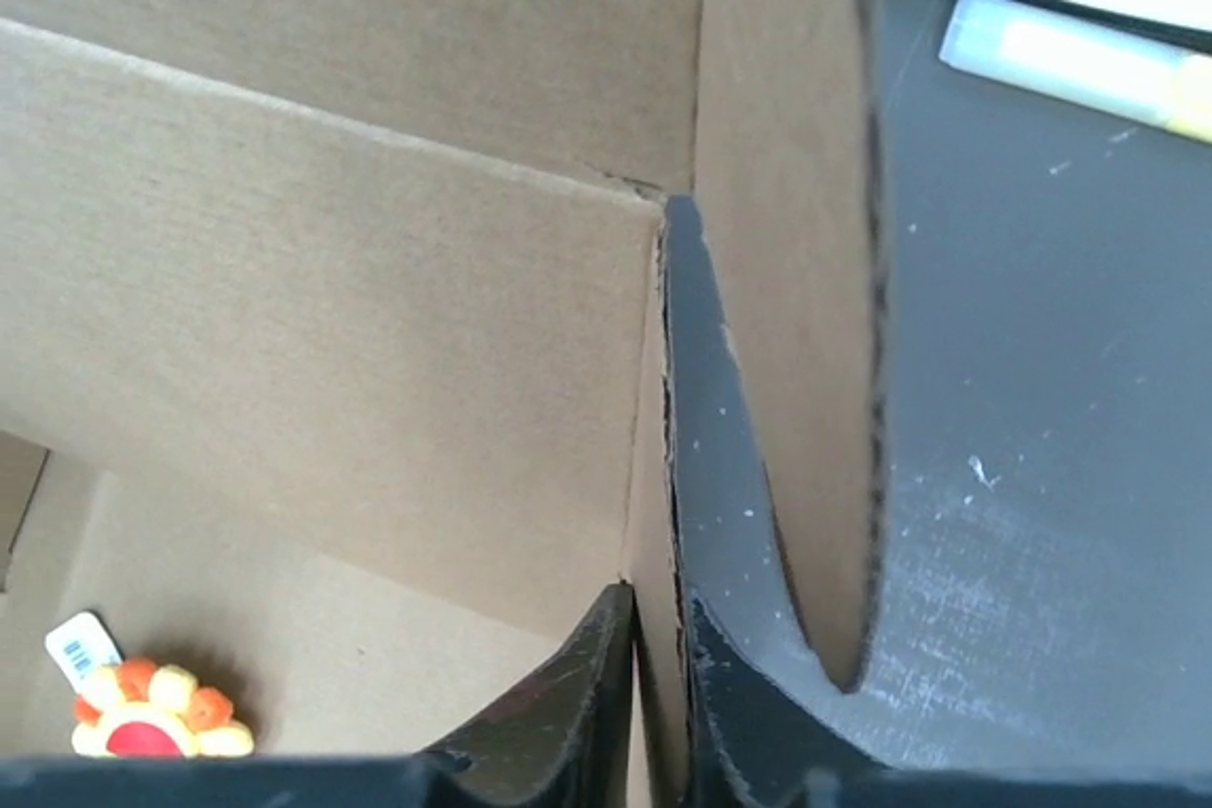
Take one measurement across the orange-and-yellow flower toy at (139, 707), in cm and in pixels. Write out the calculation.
True span ≈ 6.0 cm
Opposite edges: (75, 707), (231, 707)
Apparent span = 231 - 75 = 156 px
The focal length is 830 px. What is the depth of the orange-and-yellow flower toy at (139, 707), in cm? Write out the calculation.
Distance from the camera = focal length * true span / apparent span = 830 * 6.0 / 156 = 31.9 cm
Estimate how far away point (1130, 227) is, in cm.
27.7
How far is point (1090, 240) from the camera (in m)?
0.28
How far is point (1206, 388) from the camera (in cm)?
27.6
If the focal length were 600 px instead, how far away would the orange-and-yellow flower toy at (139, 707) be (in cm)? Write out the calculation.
Distance from the camera = focal length * true span / apparent span = 600 * 6.0 / 156 = 23.1 cm
